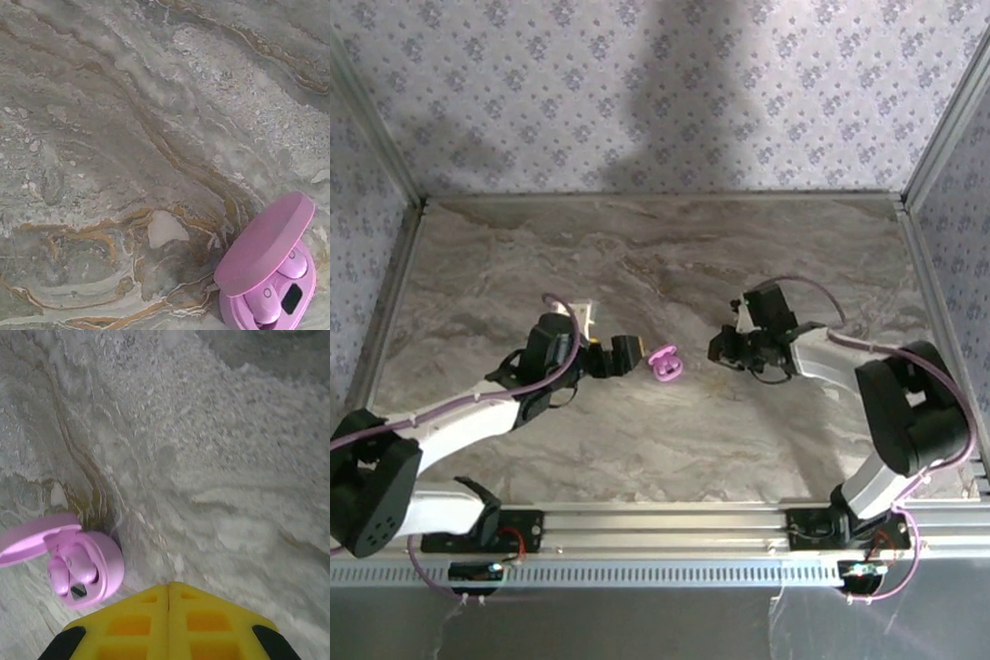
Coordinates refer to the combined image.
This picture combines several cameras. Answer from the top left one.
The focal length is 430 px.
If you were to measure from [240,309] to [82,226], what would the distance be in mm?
79

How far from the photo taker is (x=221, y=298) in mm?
199

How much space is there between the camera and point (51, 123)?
7.94 inches

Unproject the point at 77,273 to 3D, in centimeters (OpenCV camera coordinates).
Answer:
(-3.7, 4.6, 18.3)

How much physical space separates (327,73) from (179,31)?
12.6 centimetres

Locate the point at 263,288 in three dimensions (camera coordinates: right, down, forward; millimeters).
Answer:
(45, 56, 191)

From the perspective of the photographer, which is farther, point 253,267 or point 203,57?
point 203,57

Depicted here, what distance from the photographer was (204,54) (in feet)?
0.857

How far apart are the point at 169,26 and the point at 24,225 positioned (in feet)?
0.480

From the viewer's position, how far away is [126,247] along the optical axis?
0.644 feet

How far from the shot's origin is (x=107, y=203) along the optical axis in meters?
0.200

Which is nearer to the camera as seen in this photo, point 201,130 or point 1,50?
point 1,50

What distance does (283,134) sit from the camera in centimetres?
26.6

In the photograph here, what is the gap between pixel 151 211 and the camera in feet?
0.683

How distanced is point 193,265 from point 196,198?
35 mm

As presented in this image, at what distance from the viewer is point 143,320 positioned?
0.188 meters

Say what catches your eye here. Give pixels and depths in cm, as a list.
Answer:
- table (59, 108): 20.6 cm
- pink case (250, 326): 18.8 cm

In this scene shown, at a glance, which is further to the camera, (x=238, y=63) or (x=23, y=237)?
(x=238, y=63)
